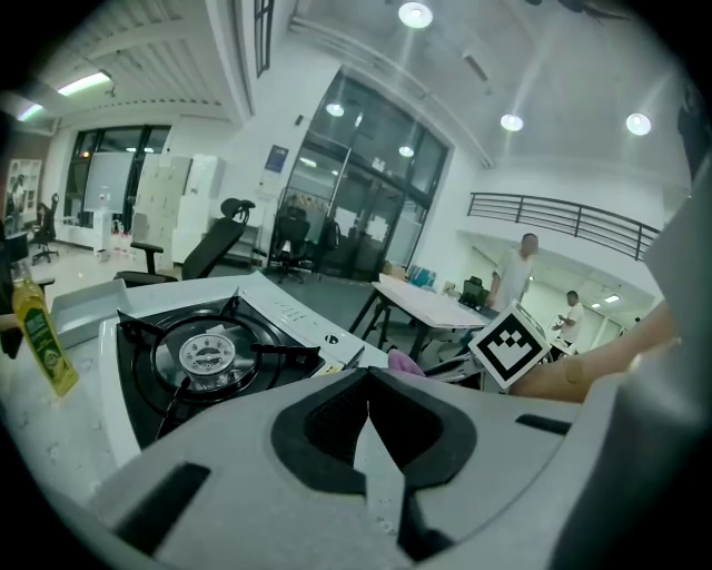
How far do you reckon pixel x=340, y=238 is from pixel x=403, y=220?
[A] 5.7 ft [B] 9.4 ft [C] 15.4 ft [D] 25.3 ft
Answer: A
From where this photo was taken, how far away is pixel x=340, y=238?
[A] 2.7 ft [B] 11.6 ft [C] 5.6 ft [D] 1.3 ft
Answer: B
What distance is there between pixel x=333, y=284 and pixel x=227, y=174?
[A] 8.9 ft [B] 15.4 ft
Answer: A
Pixel x=396, y=193 is how far from the camera?
[A] 12.2 ft [B] 37.7 ft [C] 21.5 ft
Answer: A
whether pixel x=333, y=284 is farther from the viewer than pixel x=243, y=332
[A] Yes [B] No
Answer: A
Camera distance of pixel x=214, y=366?
[A] 0.5 ft [B] 0.2 ft
Answer: A
Could you check which is nearer to the camera, pixel x=403, y=220 or pixel x=227, y=174?
[A] pixel x=227, y=174 [B] pixel x=403, y=220
Answer: A
